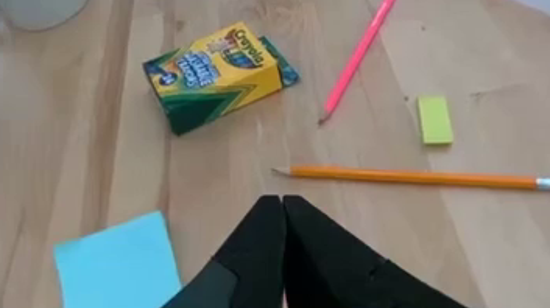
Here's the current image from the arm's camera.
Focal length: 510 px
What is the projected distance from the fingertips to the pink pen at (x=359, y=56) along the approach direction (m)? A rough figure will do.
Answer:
Ignoring sideways offset, the pink pen at (x=359, y=56) is ahead of the fingertips along the tool axis by 0.32 m.
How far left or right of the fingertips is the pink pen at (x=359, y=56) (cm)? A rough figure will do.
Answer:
The side offset from the fingertips to the pink pen at (x=359, y=56) works out to 10 cm right.
